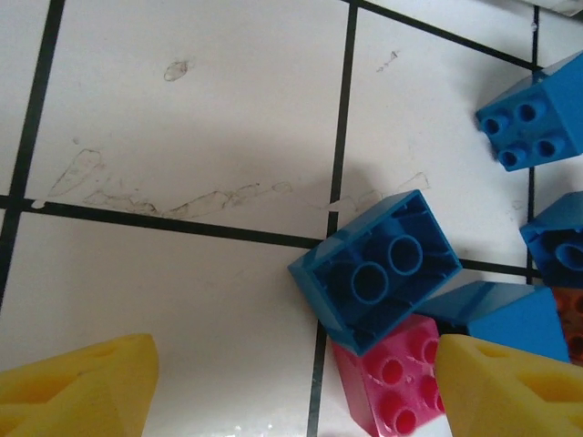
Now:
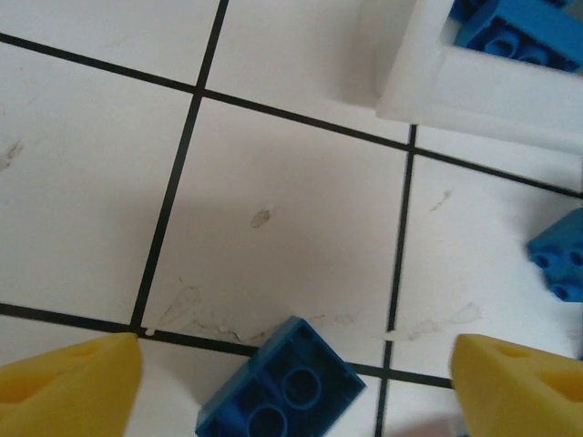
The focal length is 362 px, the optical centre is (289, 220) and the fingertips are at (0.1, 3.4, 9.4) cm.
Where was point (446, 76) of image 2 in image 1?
out of view
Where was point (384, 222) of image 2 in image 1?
[326, 81]
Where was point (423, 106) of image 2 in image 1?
out of view
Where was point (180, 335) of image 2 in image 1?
[81, 208]
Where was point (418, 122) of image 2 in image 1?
out of view
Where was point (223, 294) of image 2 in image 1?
[133, 159]
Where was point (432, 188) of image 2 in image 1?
[377, 47]
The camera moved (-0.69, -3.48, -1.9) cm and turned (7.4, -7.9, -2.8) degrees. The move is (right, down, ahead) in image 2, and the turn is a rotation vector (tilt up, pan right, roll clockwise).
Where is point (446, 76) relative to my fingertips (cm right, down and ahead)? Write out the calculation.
In image 1: out of view, so can't triangulate
Depth by eye ≈ 12.9 cm
Right of the camera = (x - centre x) × depth / focal length = (446 - 289) × 12.9 / 362 = 5.6 cm
Down from the camera = (y - centre y) × depth / focal length = (76 - 220) × 12.9 / 362 = -5.1 cm
Offset = (right, down, depth) - fingertips = (5.6, -5.1, 12.9) - (0.1, 3.4, 9.4) = (5.5, -8.5, 3.5) cm
Between the fingers? no
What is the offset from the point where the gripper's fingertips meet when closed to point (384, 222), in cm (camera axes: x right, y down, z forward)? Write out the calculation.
In image 1: (326, 81)
Lens distortion: small
Without the rotation = (326, 81) rotated by (-7.4, 7.9, 2.8) degrees = (381, 133)
Shift in y = 133 - 222 = -89 px
Pixels from centre = 133 - 220 = -87 px
Depth = (focal length × move down - pixels from centre × move ahead) / shift = (362 × (-3.48) - (-87) × (-1.9)) / (-89) = (-1259.76 - 165.3) / (-89) = -1425.06 / (-89) = 16.0 cm
Right of the camera = (x - centre x) × depth / focal length = (384 - 289) × 16.0 / 362 = 4.2 cm
Down from the camera = (y - centre y) × depth / focal length = (222 - 220) × 16.0 / 362 = 0.1 cm
Offset = (right, down, depth) - fingertips = (4.2, 0.1, 16.0) - (0.1, 3.4, 9.4) = (4.1, -3.3, 6.6) cm
Between the fingers? no
